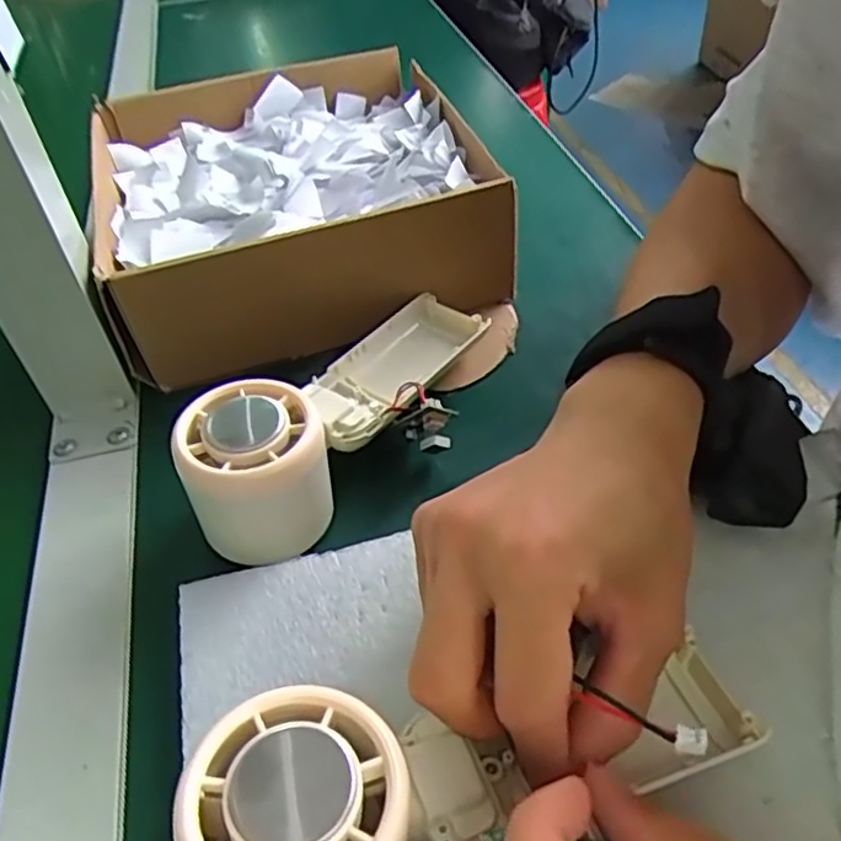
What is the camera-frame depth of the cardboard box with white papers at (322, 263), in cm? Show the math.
Edge pixels: (92, 217), (516, 217)
Real size across the line of sight ≈ 25.2 cm
Size in pixels = 516 - 92 = 424 px
Focal length ≈ 740 px
Depth = focal length × real size / size in pixels = 740 × 25.2 / 424 = 44.0 cm
